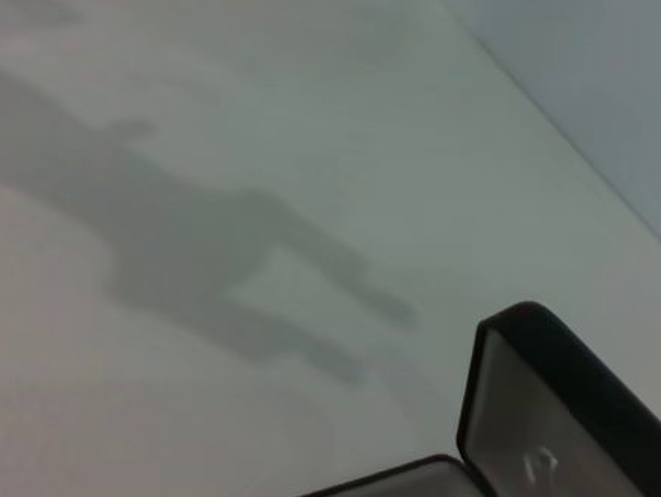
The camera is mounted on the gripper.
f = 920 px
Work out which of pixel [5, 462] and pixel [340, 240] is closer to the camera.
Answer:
pixel [5, 462]
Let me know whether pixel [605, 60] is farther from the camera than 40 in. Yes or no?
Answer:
no
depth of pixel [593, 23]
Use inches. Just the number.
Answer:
21.5
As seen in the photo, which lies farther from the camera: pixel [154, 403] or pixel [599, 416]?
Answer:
pixel [154, 403]
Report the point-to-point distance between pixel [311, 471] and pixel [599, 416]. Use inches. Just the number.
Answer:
3.9
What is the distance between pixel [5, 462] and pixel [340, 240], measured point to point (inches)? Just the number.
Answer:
6.7
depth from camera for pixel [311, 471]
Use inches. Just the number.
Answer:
10.8
